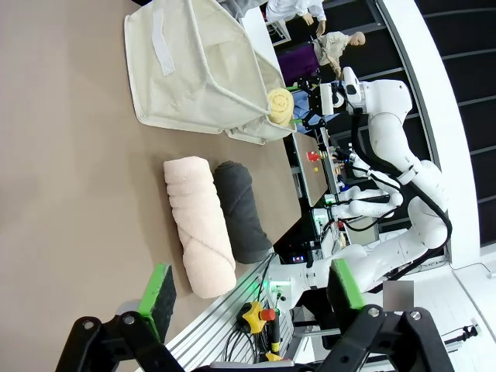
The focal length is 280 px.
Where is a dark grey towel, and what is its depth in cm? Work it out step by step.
Location: (250, 244)
Opposite edges: (229, 161), (255, 261)
Span in the image = sqrt((255 - 229)^2 + (261 - 161)^2) = 103 px
Physical span: about 20.5 cm
Distance = focal length * physical span / span in the image = 280 * 20.5 / 103 = 55.7 cm
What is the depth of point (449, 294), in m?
2.955
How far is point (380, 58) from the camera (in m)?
3.557
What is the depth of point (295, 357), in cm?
100.8
